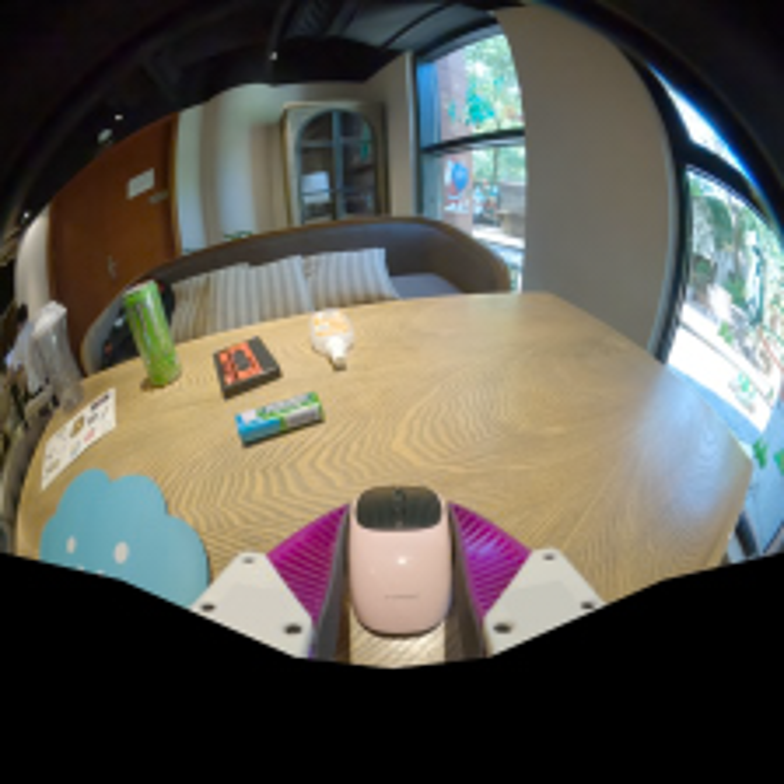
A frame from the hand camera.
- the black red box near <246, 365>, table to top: 1.7 centimetres.
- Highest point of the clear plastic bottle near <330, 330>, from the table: 2.5 centimetres.
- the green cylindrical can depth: 29.3 centimetres.
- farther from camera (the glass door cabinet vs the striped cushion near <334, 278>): The glass door cabinet.
